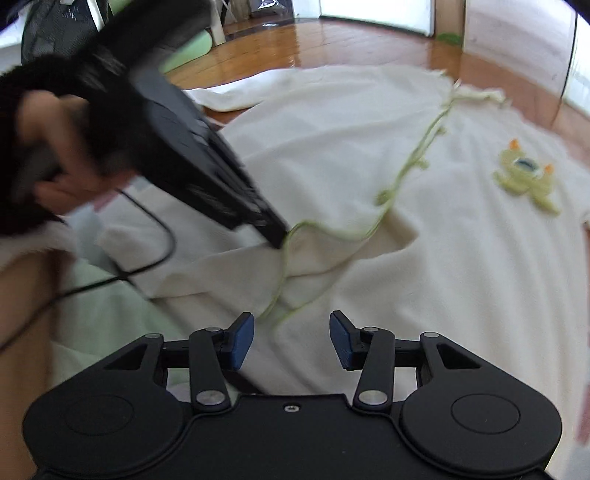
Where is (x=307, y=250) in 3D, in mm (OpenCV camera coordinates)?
(13, -3, 200)

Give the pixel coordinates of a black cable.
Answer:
(158, 262)

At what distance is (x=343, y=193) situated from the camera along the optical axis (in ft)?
0.80

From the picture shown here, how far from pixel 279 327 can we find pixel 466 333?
129mm

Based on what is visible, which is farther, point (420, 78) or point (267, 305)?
point (420, 78)

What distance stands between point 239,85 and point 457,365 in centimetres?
56.9

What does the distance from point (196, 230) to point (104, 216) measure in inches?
6.24

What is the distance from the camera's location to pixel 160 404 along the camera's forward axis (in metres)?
0.05

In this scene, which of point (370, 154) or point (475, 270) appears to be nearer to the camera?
point (475, 270)

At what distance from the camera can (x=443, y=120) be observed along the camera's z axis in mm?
304

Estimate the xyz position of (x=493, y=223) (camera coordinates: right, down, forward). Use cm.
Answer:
(18.3, -2.8, 19.7)

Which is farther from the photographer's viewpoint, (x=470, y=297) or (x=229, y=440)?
(x=470, y=297)

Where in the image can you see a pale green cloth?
(110, 314)

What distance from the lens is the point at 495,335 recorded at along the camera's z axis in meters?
0.14

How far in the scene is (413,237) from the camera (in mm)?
200

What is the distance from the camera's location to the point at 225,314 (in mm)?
173

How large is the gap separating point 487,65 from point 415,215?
922mm

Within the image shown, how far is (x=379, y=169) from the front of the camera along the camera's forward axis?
0.26m

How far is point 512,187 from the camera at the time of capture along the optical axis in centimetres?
21.5

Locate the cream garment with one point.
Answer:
(442, 277)
